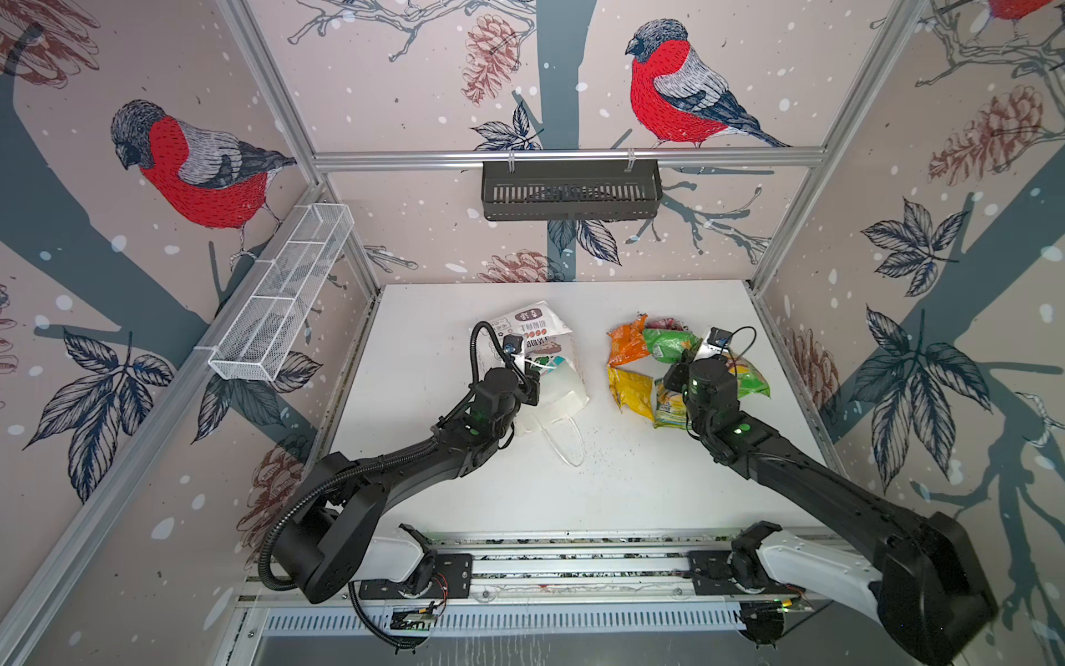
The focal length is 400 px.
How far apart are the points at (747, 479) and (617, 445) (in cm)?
34.8
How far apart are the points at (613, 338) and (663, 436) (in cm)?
27.2
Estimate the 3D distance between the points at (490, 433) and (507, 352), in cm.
13.8
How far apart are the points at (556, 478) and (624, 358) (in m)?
0.336
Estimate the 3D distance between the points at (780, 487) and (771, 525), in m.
0.182
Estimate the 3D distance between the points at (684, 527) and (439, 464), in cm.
53.7
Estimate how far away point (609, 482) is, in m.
0.861
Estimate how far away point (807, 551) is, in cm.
57.7
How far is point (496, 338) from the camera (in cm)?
69.0
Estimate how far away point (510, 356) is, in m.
0.708
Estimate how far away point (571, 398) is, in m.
0.970
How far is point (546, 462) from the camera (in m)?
0.887
